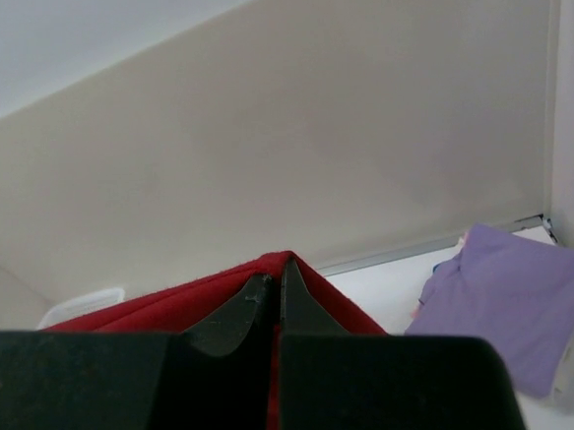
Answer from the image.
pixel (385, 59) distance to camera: 554 millimeters
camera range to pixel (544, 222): 732 millimeters
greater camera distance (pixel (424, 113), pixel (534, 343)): pixel (424, 113)
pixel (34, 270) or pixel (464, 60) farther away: pixel (34, 270)
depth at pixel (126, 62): 575 millimeters
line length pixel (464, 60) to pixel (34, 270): 1001 millimeters
